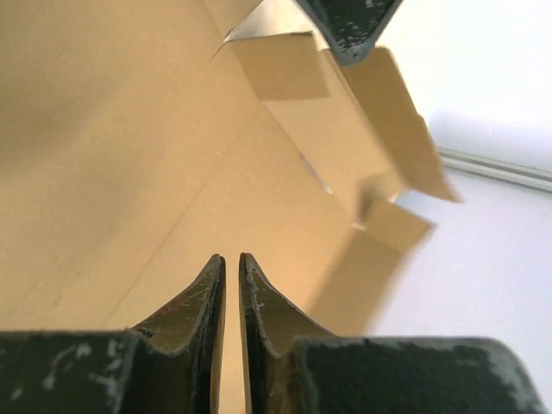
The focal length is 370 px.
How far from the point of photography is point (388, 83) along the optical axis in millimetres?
269

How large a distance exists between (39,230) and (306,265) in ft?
1.00

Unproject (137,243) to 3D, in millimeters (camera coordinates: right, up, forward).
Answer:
(-92, -24, 240)

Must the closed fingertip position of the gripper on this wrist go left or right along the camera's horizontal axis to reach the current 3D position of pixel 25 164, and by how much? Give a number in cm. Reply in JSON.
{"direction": "left", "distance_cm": 10.3}

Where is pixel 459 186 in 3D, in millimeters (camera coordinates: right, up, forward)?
(338, 38, 723)

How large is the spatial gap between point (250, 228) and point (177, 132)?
0.13m

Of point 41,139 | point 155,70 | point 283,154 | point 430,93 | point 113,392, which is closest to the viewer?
point 113,392

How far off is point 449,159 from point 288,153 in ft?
1.66

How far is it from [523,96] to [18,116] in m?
0.65

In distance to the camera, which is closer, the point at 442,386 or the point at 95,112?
the point at 442,386

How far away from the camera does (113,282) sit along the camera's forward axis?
0.768 feet

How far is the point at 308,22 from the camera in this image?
31.2cm

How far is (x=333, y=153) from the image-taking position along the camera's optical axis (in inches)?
14.73

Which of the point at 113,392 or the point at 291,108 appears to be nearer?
the point at 113,392

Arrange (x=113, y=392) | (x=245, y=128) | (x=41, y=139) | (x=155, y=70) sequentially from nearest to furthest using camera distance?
(x=113, y=392) → (x=41, y=139) → (x=155, y=70) → (x=245, y=128)

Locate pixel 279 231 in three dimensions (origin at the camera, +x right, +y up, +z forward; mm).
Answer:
(3, -25, 382)

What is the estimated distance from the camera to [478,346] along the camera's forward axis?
35 mm

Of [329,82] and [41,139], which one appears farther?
[329,82]

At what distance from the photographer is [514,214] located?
0.66 metres

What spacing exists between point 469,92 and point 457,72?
4.1 cm

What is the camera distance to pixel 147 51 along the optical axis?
20.2 cm

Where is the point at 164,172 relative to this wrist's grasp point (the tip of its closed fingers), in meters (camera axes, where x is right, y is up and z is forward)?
(-0.056, 0.044, 0.092)

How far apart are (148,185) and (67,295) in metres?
0.08

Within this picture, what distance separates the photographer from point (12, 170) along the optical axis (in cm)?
16.5

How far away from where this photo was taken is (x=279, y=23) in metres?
0.28

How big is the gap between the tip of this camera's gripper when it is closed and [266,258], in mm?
230

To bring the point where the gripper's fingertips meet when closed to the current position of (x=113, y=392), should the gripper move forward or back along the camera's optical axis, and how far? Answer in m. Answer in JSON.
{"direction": "back", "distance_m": 0.117}
